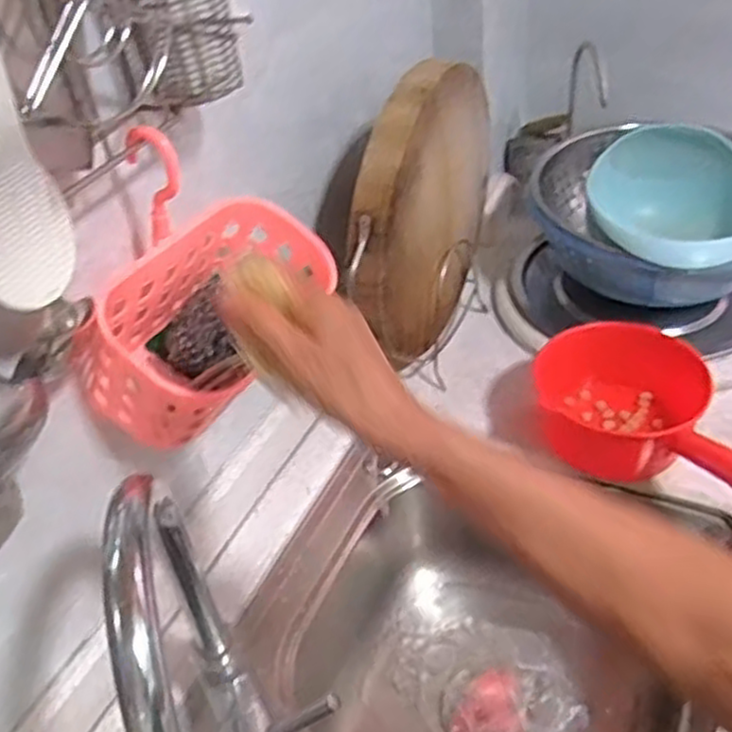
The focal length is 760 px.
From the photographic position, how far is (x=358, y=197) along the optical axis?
708mm

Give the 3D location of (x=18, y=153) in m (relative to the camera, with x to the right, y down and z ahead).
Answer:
(-0.178, -0.109, 0.388)

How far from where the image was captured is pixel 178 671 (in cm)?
66.1

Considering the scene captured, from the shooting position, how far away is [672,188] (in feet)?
3.190

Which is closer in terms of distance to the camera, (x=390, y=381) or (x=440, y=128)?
(x=390, y=381)

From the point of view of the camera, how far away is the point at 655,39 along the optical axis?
45.51 inches

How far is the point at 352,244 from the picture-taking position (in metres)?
0.714

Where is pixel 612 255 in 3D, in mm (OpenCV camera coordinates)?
(287, -128, 884)

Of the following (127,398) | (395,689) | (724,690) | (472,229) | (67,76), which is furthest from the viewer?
(472,229)

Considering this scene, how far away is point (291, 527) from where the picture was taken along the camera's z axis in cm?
77.1

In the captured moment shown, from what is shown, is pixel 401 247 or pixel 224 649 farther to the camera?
pixel 401 247

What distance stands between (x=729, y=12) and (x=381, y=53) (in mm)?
507

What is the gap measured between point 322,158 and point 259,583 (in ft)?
1.450

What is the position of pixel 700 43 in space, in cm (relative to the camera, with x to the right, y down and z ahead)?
(48.6, -46.9, 110.2)

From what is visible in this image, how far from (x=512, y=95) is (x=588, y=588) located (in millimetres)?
1023

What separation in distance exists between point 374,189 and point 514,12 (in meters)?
0.583

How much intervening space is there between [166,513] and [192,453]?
0.222 metres

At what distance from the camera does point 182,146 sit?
0.617m

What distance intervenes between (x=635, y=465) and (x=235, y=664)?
0.461 meters

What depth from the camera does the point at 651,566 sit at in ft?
1.140

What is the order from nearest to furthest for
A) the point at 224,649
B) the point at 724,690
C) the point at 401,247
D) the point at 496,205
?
the point at 724,690, the point at 224,649, the point at 401,247, the point at 496,205

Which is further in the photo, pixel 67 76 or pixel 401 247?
pixel 401 247

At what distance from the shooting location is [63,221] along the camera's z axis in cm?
44.0
